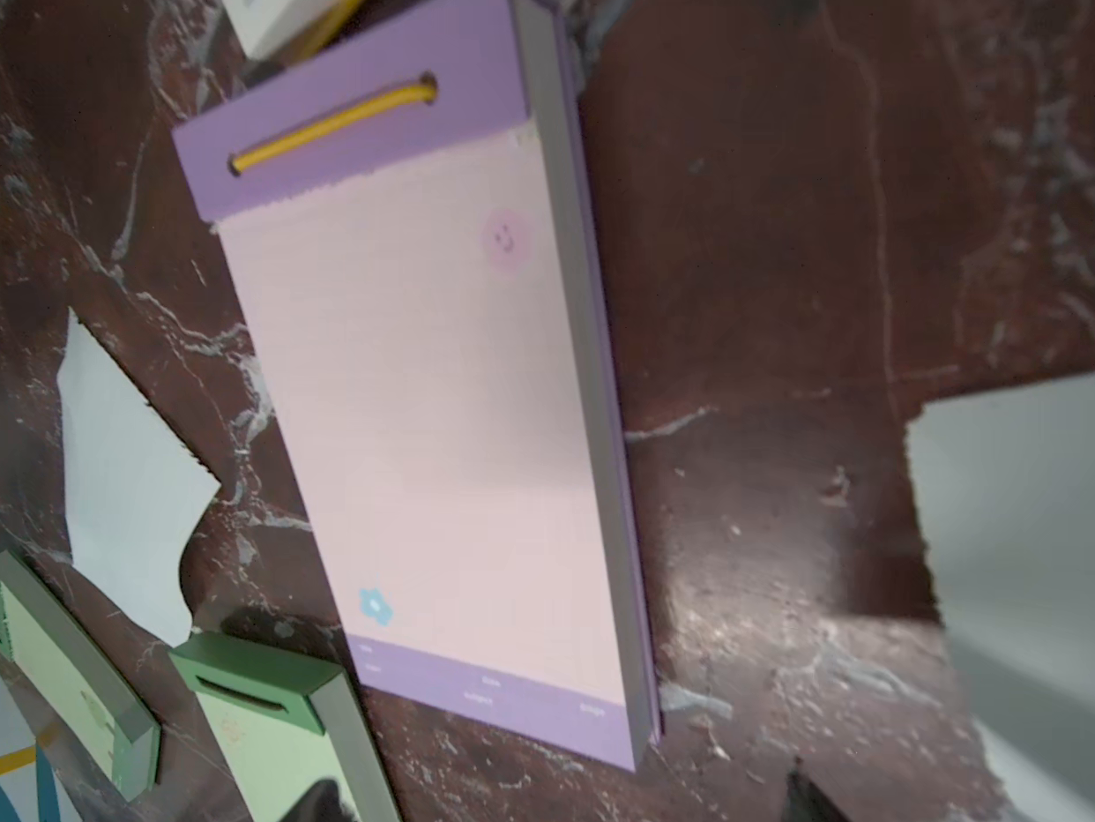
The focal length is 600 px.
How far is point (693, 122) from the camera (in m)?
0.097
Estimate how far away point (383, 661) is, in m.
0.174
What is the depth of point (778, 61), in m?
0.088
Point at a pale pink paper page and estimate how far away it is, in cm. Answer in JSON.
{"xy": [392, 274], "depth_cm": 12.5}
